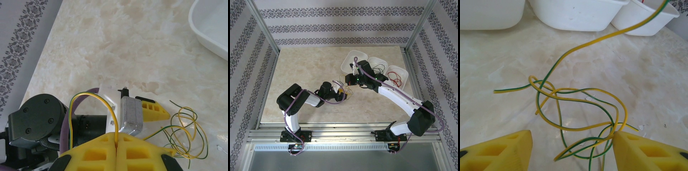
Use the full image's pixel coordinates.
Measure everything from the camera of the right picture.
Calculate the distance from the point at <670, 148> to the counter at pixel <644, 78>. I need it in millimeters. 183 mm.
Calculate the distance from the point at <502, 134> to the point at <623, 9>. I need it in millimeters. 279 mm.
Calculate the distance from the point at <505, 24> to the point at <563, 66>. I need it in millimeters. 84 mm.
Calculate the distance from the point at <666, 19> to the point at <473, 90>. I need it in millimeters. 348 mm.
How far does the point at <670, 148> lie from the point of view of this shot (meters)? 0.068 m.
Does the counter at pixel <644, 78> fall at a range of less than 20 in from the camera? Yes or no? Yes.
